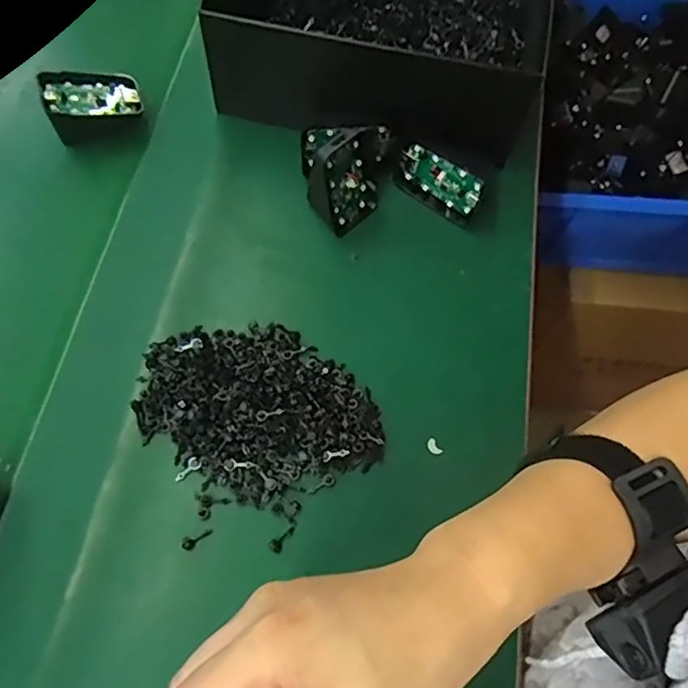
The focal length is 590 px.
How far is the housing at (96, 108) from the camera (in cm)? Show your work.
Edge pixels: (43, 107), (144, 107)
Real size ≈ 7.6 cm
Apparent size = 144 - 43 = 101 px
Distance from the camera = focal length * real size / apparent size = 590 * 7.6 / 101 = 44.4 cm
